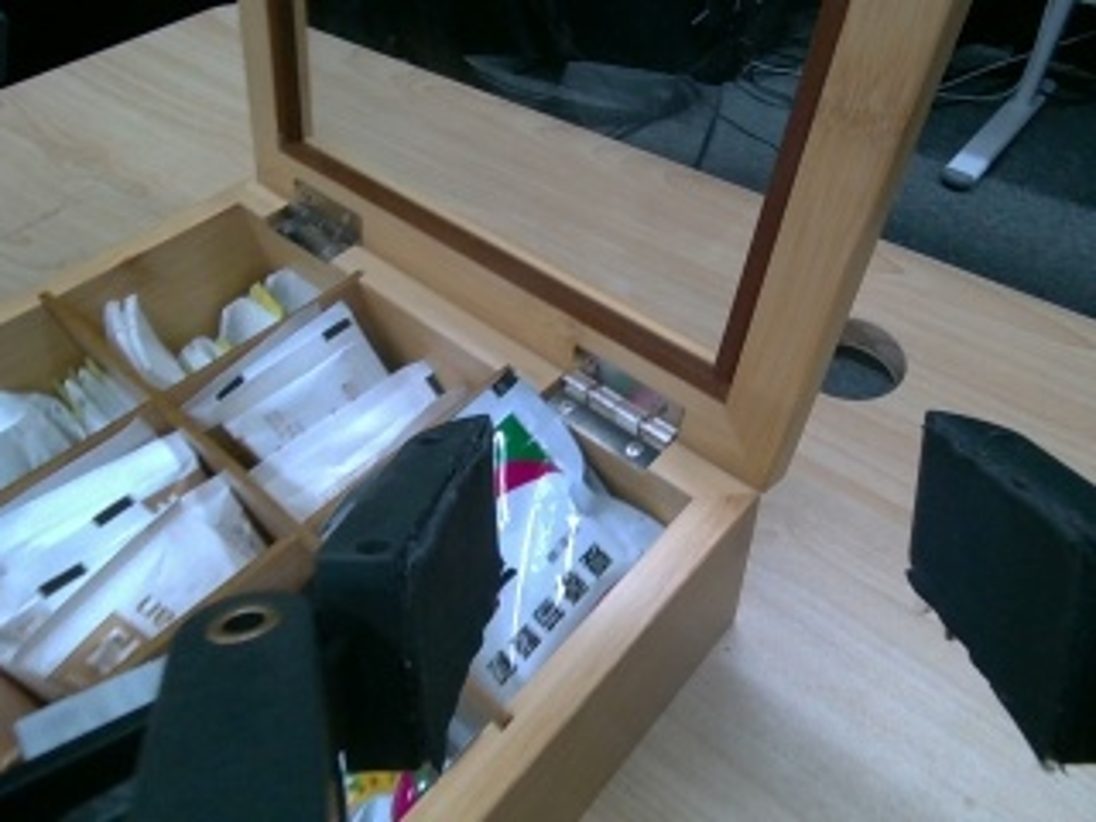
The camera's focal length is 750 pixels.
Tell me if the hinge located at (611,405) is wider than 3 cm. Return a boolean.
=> False
